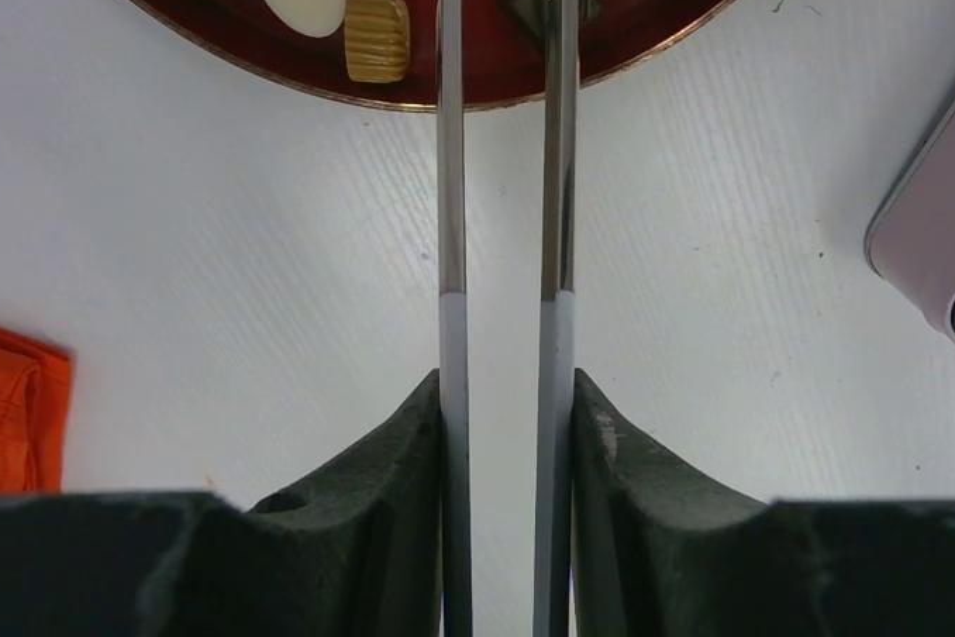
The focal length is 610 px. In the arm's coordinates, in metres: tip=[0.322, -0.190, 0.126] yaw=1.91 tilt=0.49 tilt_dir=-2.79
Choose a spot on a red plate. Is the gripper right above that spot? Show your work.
Red plate: at (658, 2)
Where the gripper would land: (513, 241)
Gap right in the image ≈ 0.051 m
Gap up in the image ≈ 0.090 m
Image right, in the arm's axes = (cos(yaw), sin(yaw)) = (cos(1.91), sin(1.91)) = (-0.333, 0.943)
Image up, in the arm's axes = (-sin(yaw), cos(yaw)) = (-0.943, -0.333)
Move = gap right · image right + gap up · image up = 0.051 · (-0.333, 0.943) + 0.090 · (-0.943, -0.333) = (-0.102, 0.018) m
New position = tip + move = (0.322, -0.190) + (-0.102, 0.018) = (0.220, -0.172) m
Distance to move = √((-0.102)² + 0.018²) = 0.104 m
Lined up (within 0.02 m)? 0.104 ≥ 0.02, so no
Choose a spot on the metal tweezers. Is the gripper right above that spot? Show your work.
Metal tweezers: at (550, 574)
Where the gripper would land: (513, 241)
Gap right in the image ≈ 0.009 m
Gap up in the image ≈ -0.015 m
Image right, in the arm's axes = (cos(yaw), sin(yaw)) = (cos(1.91), sin(1.91)) = (-0.333, 0.943)
Image up, in the arm's axes = (-sin(yaw), cos(yaw)) = (-0.943, -0.333)
Move = gap right · image right + gap up · image up = 0.009 · (-0.333, 0.943) + (-0.015) · (-0.943, -0.333) = (0.011, 0.013) m
New position = tip + move = (0.322, -0.190) + (0.011, 0.013) = (0.333, -0.177) m
Distance to move = √(0.011² + 0.013²) = 0.017 m
Lined up (within 0.02 m)? 0.017 < 0.02, so yes
